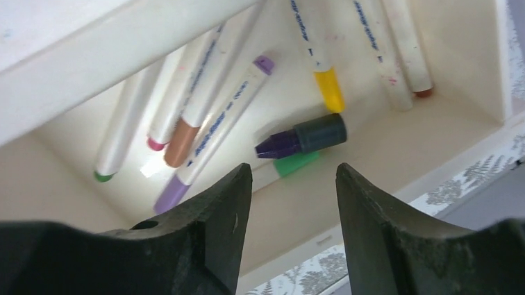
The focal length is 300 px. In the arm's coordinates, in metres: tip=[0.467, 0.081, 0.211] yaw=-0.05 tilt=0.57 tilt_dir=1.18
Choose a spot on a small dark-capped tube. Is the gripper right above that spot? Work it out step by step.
Small dark-capped tube: at (319, 133)
Going straight down, the gripper lands at: (280, 140)
Gap right in the picture ≈ 0.025 m
Gap up in the picture ≈ 0.003 m
Picture right, in the arm's axes = (cos(yaw), sin(yaw)) = (cos(-0.05), sin(-0.05)) = (0.999, -0.050)
Picture up, in the arm's axes = (-sin(yaw), cos(yaw)) = (0.050, 0.999)
Move = gap right * picture right + gap up * picture up = 0.025 * (0.999, -0.050) + 0.003 * (0.050, 0.999) = (0.025, 0.002) m
Target = tip + move = (0.467, 0.081) + (0.025, 0.002) = (0.492, 0.083) m
Distance to move = sqrt(0.025^2 + 0.002^2) = 0.025 m
Lined up (within 0.02 m)? 0.025 >= 0.02, so no
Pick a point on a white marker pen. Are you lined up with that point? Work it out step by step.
White marker pen: at (215, 131)
Going straight down, the gripper lands at: (280, 140)
Gap right in the picture ≈ -0.038 m
Gap up in the picture ≈ 0.008 m
Picture right, in the arm's axes = (cos(yaw), sin(yaw)) = (cos(-0.05), sin(-0.05)) = (0.999, -0.050)
Picture up, in the arm's axes = (-sin(yaw), cos(yaw)) = (0.050, 0.999)
Move = gap right * picture right + gap up * picture up = -0.038 * (0.999, -0.050) + 0.008 * (0.050, 0.999) = (-0.038, 0.010) m
Target = tip + move = (0.467, 0.081) + (-0.038, 0.010) = (0.429, 0.091) m
Distance to move = sqrt((-0.038)^2 + 0.010^2) = 0.039 m
Lined up (within 0.02 m)? 0.039 >= 0.02, so no
